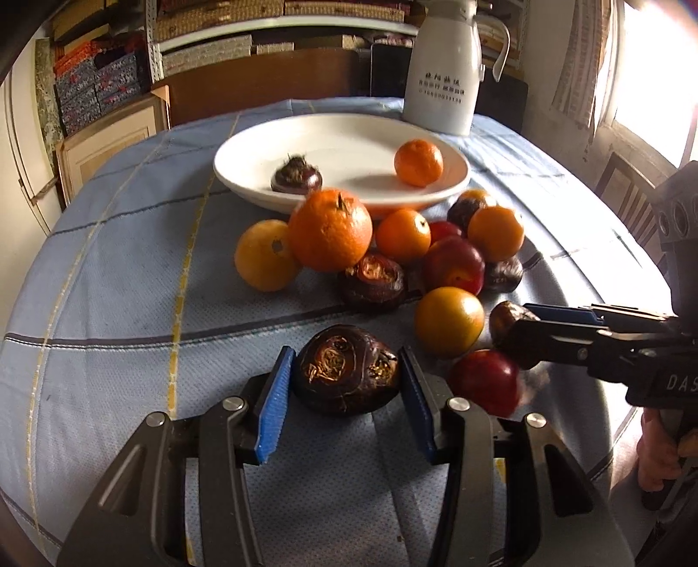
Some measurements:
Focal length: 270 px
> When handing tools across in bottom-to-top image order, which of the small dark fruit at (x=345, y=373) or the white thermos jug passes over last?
the white thermos jug
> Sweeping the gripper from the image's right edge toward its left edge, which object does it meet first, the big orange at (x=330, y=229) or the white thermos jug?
the white thermos jug
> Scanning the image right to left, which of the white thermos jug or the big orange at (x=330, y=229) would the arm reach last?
the big orange
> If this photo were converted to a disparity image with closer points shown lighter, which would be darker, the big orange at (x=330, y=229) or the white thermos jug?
the white thermos jug
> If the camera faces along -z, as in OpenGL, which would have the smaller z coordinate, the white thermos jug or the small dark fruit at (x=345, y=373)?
the white thermos jug
